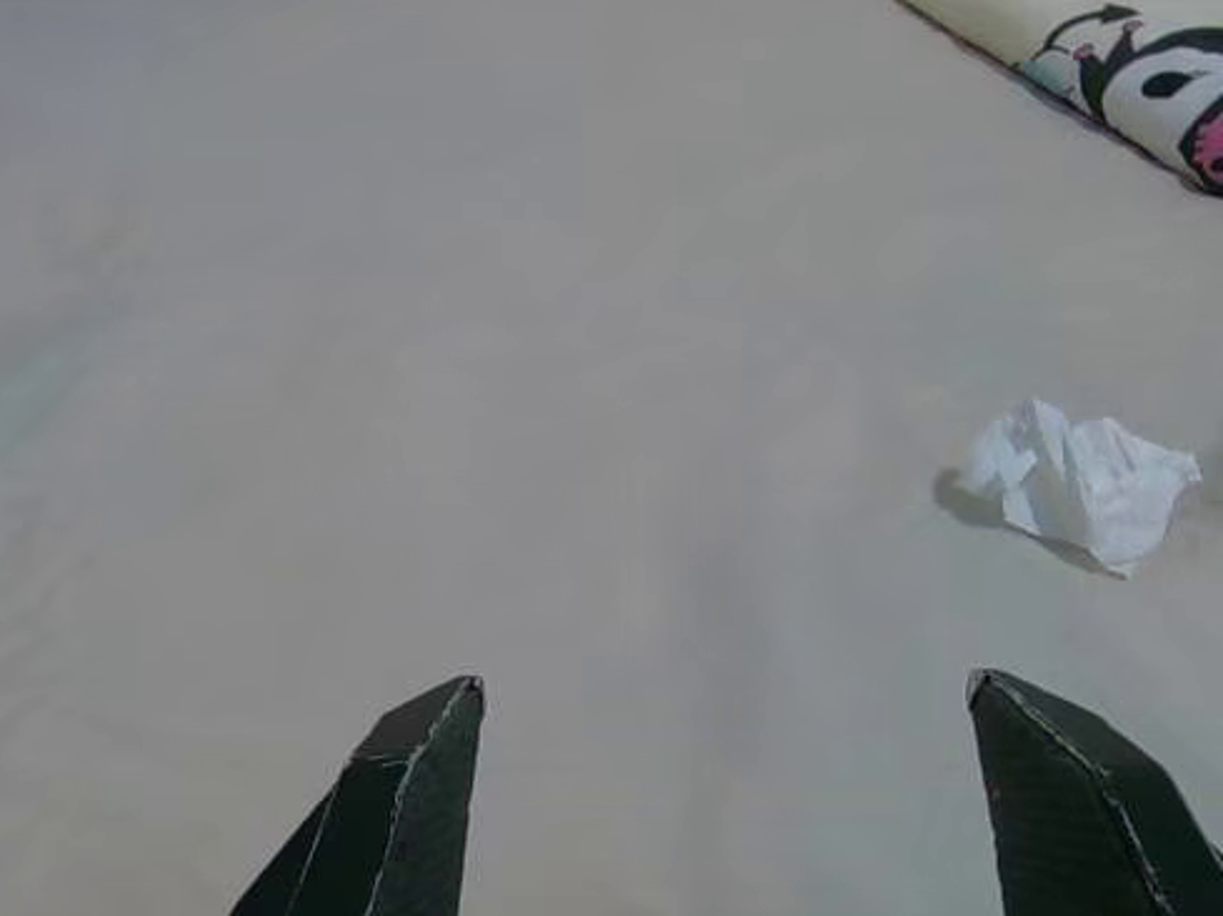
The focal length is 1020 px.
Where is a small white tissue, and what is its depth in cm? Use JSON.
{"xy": [1091, 486], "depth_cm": 27.7}
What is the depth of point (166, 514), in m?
0.25
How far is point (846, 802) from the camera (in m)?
0.21
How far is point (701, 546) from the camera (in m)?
0.26
